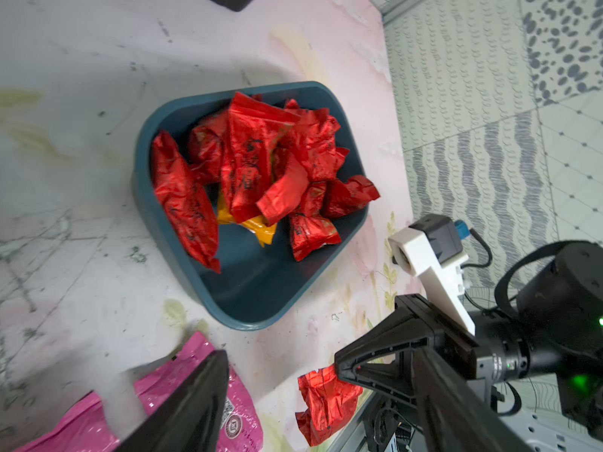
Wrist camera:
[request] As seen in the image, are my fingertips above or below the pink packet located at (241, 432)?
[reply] The fingertips appear above the pink packet located at (241, 432) in the image.
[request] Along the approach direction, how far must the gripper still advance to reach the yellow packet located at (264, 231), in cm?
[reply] Roughly 14.7 cm ahead of the tips.
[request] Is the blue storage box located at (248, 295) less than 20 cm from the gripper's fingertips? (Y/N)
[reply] Y
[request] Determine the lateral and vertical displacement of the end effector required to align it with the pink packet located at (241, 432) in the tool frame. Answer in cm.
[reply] To center the pink packet located at (241, 432) on the tool axis, the gripper moves 6.6 cm left and 15.6 cm down.
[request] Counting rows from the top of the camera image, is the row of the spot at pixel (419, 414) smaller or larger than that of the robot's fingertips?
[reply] The row number is larger for the spot at pixel (419, 414).
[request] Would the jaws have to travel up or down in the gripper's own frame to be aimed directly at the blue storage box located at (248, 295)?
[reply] Move the gripper down.
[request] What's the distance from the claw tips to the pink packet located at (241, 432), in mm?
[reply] Looks like 177 mm.
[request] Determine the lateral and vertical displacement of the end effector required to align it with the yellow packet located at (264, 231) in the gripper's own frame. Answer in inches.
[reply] It's 2.1 in left and 1.1 in down in the gripper's frame.
